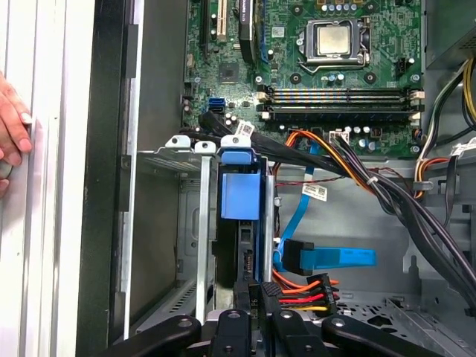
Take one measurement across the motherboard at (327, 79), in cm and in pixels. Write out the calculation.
Physical size ≈ 24.6 cm
Opposite edges: (184, 79), (422, 79)
Size in the image = 422 − 184 = 238 px
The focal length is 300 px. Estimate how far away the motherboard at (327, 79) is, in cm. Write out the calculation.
Distance from the camera = focal length × physical size ÷ size in the image = 300 × 24.6 ÷ 238 = 31.0 cm
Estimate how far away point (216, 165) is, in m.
0.177
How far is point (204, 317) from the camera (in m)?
0.171
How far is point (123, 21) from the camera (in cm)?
16.5
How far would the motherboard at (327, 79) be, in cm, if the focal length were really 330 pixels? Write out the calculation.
Distance from the camera = focal length × physical size ÷ size in the image = 330 × 24.6 ÷ 238 = 34.1 cm
